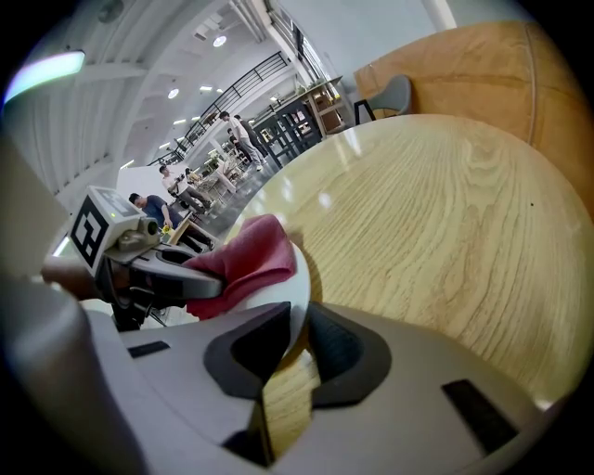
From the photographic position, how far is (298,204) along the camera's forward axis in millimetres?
213

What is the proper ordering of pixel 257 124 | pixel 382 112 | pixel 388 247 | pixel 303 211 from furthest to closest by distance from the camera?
pixel 257 124, pixel 382 112, pixel 303 211, pixel 388 247

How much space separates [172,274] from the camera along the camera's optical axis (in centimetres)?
10.9

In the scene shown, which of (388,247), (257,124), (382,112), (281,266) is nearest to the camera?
(388,247)

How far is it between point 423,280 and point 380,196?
0.098 m

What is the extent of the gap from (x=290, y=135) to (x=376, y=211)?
244.5 centimetres

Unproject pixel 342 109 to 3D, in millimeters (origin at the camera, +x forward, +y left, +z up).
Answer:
(1594, -640, 1775)

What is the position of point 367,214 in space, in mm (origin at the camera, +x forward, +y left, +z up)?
(135, -70, 18)

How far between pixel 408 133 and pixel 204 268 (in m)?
0.389

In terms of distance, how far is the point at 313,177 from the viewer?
9.69 inches

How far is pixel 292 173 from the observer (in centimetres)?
31.4

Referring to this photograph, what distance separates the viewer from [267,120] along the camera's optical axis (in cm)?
176.2

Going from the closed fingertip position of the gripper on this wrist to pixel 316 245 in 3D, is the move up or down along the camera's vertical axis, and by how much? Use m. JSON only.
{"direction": "up", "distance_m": 0.039}

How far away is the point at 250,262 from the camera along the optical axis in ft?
0.505

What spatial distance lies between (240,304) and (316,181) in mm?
216

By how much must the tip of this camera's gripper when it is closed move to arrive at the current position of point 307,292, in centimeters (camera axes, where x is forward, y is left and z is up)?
(0.8, -1.5, 0.0)

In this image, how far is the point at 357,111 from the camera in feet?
3.018

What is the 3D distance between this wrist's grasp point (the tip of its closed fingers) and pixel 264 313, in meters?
0.025

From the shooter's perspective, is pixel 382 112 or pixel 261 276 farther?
pixel 382 112

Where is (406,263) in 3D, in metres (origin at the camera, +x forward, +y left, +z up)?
(0.088, -0.081, -0.024)

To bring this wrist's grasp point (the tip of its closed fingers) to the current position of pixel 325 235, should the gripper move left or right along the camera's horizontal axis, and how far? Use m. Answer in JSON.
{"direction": "right", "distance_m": 0.035}

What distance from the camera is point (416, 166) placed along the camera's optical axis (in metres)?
0.135

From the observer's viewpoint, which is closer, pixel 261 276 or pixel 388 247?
pixel 388 247

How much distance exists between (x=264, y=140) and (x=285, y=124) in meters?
0.447

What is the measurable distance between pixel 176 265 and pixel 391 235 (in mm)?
221

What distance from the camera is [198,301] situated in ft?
0.437

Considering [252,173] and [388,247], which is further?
[252,173]
